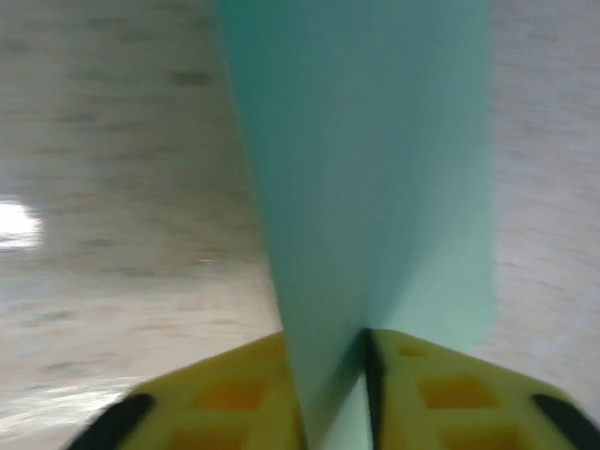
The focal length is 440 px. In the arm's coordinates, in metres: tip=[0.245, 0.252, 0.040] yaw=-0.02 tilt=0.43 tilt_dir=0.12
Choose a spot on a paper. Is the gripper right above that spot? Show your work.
Paper: pixel (355, 19)
Where the gripper would land: (340, 349)
Gap right in the picture ≈ 0.019 m
Gap up in the picture ≈ 0.065 m
Picture right, in the arm's axes = (cos(yaw), sin(yaw)) = (cos(-0.02), sin(-0.02)) = (1.000, -0.020)
Picture up, in the arm's axes = (-sin(yaw), cos(yaw)) = (0.020, 1.000)
Move = gap right × picture right + gap up × picture up = 0.019 × (1.000, -0.020) + 0.065 × (0.020, 1.000) = (0.020, 0.065) m
Goal = tip + move = (0.245, 0.252) + (0.020, 0.065) = (0.265, 0.317) m
Length of the move = √(0.020² + 0.065²) = 0.068 m
Lined up (within 0.02 m)? 0.068 ≥ 0.02, so no
